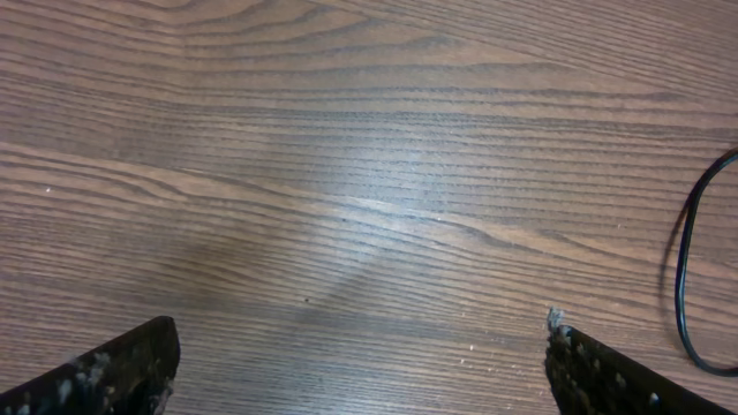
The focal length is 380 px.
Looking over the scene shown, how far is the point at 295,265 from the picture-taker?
23.3 cm

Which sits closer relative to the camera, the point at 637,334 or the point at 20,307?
the point at 20,307

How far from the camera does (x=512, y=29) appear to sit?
26.4 centimetres

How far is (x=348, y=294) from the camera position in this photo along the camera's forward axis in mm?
237

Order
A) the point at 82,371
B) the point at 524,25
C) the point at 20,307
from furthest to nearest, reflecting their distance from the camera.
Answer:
the point at 524,25, the point at 20,307, the point at 82,371

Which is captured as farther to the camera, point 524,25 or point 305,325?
point 524,25

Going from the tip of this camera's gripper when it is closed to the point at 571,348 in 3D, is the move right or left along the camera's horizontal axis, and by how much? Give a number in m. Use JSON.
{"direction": "right", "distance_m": 0.047}

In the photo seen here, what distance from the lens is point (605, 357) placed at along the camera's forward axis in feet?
0.24

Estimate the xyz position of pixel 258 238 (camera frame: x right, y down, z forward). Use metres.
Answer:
(-0.068, 0.018, 0.230)

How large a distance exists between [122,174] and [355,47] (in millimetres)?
164

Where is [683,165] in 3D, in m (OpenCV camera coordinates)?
(0.236, -0.032, 0.279)

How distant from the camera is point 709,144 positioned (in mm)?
284

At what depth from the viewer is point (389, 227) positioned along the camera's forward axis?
24.3 centimetres

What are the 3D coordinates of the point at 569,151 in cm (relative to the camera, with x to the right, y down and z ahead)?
(14.2, -4.0, 26.5)

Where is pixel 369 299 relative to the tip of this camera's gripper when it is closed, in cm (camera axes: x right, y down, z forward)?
(0.1, 2.4, 14.4)

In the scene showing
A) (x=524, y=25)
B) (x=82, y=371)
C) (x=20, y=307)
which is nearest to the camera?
(x=82, y=371)

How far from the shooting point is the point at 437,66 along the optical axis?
25.4cm

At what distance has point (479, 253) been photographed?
25.1 centimetres

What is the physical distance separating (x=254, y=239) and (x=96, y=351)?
6.28 inches

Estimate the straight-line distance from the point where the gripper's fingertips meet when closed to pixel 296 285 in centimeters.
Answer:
14.5

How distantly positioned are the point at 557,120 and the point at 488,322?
150 millimetres

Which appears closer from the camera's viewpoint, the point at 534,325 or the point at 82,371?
the point at 82,371

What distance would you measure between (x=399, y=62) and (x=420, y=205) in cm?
9.6

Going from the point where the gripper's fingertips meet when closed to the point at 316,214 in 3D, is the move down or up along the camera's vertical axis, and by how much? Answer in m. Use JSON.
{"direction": "up", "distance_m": 0.029}

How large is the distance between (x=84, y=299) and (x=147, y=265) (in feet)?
0.12

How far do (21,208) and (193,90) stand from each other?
11.7 cm

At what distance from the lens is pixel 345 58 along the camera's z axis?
244 mm
